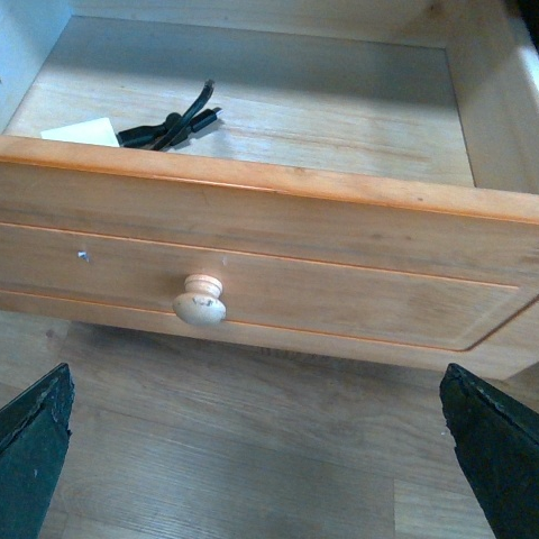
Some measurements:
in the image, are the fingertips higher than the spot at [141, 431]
yes
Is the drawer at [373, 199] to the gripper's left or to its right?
right
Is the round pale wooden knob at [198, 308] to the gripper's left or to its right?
left
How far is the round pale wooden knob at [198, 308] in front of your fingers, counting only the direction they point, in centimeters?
around 9.3 centimeters
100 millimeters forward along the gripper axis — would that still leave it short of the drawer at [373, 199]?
no
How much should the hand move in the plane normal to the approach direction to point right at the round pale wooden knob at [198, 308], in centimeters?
left 1.5 centimeters, down 4.6 centimeters
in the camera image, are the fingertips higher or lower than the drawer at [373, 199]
lower
